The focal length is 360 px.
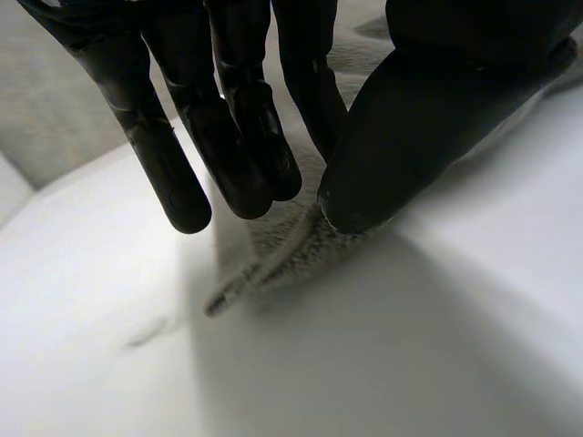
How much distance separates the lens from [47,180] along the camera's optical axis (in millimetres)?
631

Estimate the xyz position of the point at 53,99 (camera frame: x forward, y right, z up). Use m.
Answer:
(0.585, -0.395, 0.202)

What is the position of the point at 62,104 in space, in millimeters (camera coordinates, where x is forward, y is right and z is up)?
(592, -384, 196)

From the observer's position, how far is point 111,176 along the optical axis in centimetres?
47.9

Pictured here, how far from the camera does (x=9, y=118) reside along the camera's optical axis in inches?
22.82

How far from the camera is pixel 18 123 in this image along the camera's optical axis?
0.586 metres

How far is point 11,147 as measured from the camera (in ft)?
1.958

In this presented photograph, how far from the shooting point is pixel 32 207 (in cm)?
52.6

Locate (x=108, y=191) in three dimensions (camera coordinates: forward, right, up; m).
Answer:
(0.422, -0.218, 0.036)

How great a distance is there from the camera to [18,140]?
0.596 m

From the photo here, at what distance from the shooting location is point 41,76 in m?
0.569

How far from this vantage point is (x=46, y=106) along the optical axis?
0.587 m
